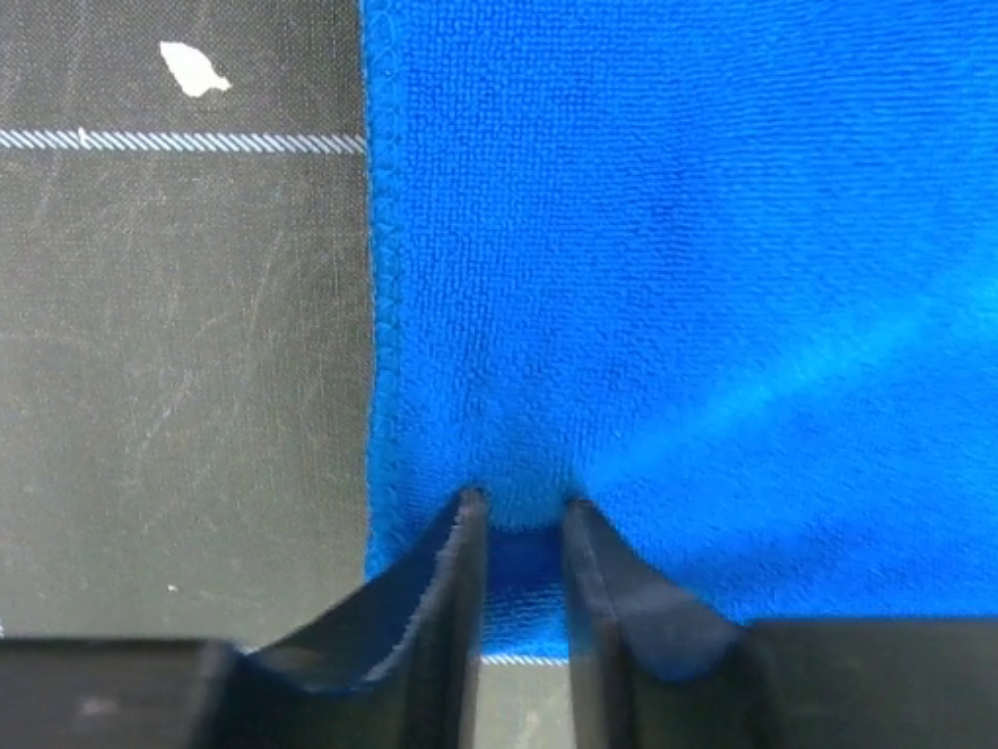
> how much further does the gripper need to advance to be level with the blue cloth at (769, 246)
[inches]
About 1.1 inches
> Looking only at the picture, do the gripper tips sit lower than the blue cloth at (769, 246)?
Yes
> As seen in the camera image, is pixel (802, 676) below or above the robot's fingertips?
Below
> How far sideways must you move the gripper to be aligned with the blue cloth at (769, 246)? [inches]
Right by 1.7 inches
